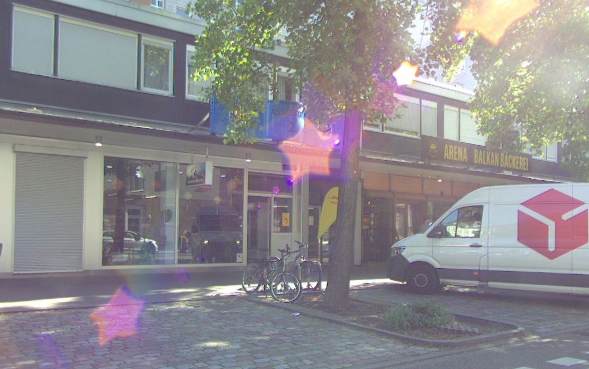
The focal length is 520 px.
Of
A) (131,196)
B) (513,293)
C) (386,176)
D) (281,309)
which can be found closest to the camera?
(281,309)

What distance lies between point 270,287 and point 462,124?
51.6 ft

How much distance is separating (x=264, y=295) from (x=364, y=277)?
16.0 feet

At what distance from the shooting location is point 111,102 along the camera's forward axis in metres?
13.8

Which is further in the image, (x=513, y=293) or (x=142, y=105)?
(x=142, y=105)

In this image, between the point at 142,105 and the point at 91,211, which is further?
the point at 142,105

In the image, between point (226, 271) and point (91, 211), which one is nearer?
point (91, 211)

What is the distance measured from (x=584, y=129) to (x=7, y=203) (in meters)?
15.9

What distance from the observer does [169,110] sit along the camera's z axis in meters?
14.9

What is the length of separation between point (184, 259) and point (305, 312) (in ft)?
22.9

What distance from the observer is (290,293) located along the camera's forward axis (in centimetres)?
1035

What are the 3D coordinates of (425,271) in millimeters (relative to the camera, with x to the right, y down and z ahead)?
(3069, 1991, 12678)

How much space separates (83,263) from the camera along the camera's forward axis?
42.8 feet

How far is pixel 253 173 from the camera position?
784 inches

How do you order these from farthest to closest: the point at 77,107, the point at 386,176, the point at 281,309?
the point at 386,176
the point at 77,107
the point at 281,309

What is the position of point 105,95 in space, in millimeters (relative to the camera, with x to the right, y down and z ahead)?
(-5115, -2319, 13783)

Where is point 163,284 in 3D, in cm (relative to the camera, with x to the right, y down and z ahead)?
(-289, 210, 1109)

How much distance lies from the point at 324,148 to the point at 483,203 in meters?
5.04

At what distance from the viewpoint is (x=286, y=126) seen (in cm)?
1497

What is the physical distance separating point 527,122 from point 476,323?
37.6ft

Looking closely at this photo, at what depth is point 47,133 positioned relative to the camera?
12.7 m

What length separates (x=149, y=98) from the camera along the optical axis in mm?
14539

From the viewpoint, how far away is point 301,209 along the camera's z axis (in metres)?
17.8
